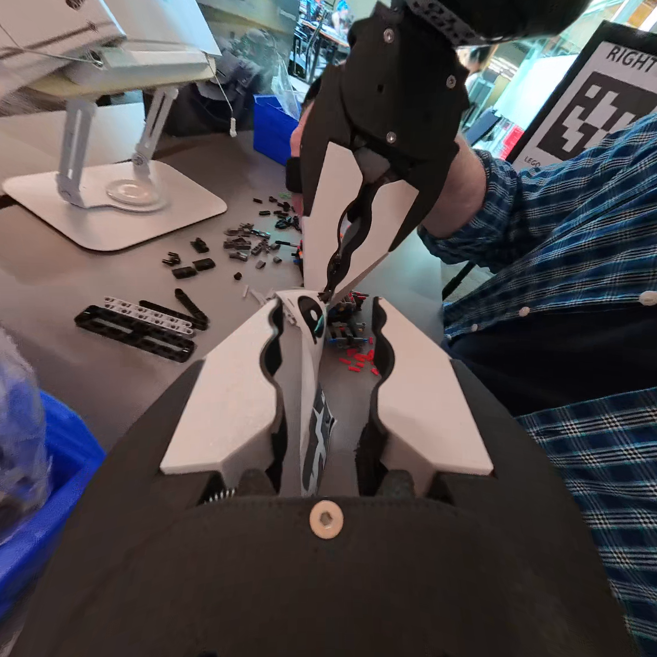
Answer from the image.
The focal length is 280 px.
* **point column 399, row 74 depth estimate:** 14 centimetres
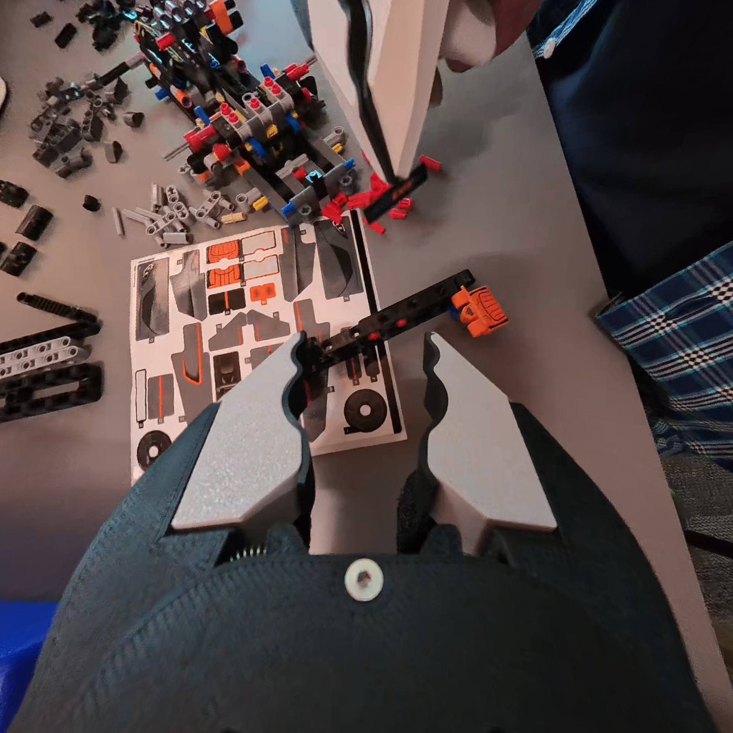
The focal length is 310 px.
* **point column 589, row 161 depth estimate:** 18 centimetres
